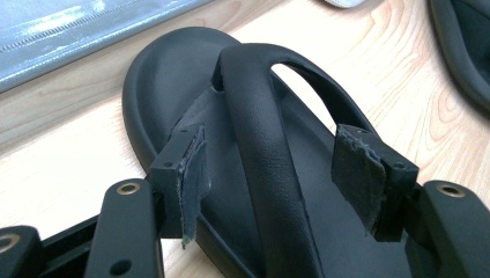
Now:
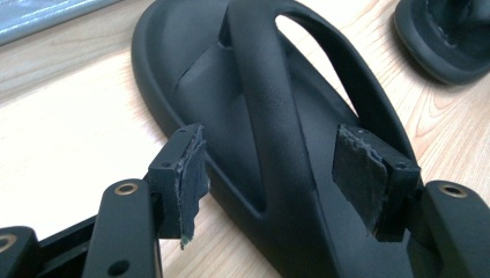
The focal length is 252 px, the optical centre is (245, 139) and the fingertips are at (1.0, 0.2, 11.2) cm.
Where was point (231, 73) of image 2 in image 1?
[225, 120]
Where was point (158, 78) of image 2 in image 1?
[150, 127]
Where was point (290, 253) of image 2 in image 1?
out of view
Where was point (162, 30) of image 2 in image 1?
[154, 76]
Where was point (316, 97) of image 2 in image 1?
[311, 142]
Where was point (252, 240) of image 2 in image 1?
out of view
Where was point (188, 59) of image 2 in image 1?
[182, 106]
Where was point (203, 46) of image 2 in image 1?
[196, 92]
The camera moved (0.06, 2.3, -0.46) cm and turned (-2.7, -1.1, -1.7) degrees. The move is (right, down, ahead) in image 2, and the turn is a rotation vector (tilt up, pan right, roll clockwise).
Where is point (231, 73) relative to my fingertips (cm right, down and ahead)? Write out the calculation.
Same point in image 1: (225, 120)
Lens distortion: small
With the camera's turn undone = (225, 120) rotated by (2.7, 1.1, 1.7) degrees = (231, 108)
Shift in y = 108 - 73 = 35 px
Pixels from centre = 108 - 139 = -31 px
Depth = (focal length * move down - pixels from centre * move ahead) / shift = (252 * 2.3 - (-31) * (-0.46)) / 35 = (579.6 - 14.26) / 35 = 565.34 / 35 = 16.2 cm
Right of the camera = (x - centre x) * depth / focal length = (231 - 245) * 16.2 / 252 = -0.9 cm
Down from the camera = (y - centre y) * depth / focal length = (73 - 139) * 16.2 / 252 = -4.2 cm
From the fingertips = (right, down, depth) - fingertips = (-0.9, -4.2, 16.2) - (1.0, 0.2, 11.2) = (-1.9, -4.4, 5.0) cm
Between the fingers? no
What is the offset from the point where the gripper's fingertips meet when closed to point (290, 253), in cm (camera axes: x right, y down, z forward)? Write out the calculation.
Same point in image 1: out of view, so can't triangulate
Depth ~ 12.0 cm
Right of the camera = (x - centre x) * depth / focal length = (290 - 245) * 12.0 / 252 = 2.1 cm
Down from the camera = (y - centre y) * depth / focal length = (253 - 139) * 12.0 / 252 = 5.4 cm
From the fingertips = (right, down, depth) - fingertips = (2.1, 5.4, 12.0) - (1.0, 0.2, 11.2) = (1.1, 5.2, 0.8) cm
Between the fingers? no
